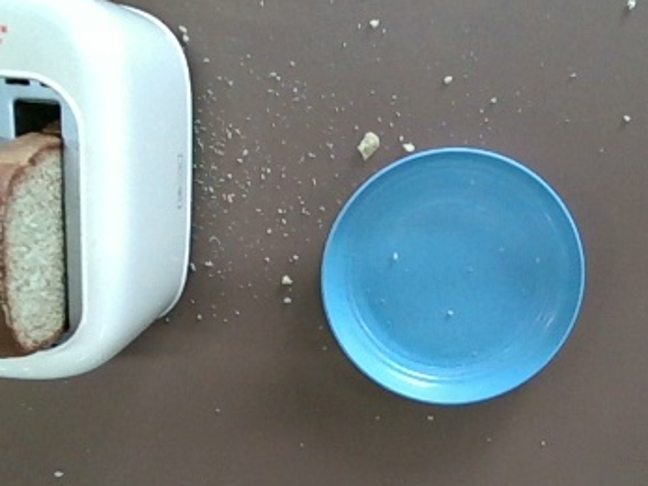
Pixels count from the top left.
Q: How wide should I open the fingers to get around the blue plate at (454, 257)?
A. 0.197 m
B. 0.431 m
A: A
Q: what is distance of the blue plate at (454, 257) to the camera
A. 0.257 m
B. 0.118 m
C. 0.560 m
A: C
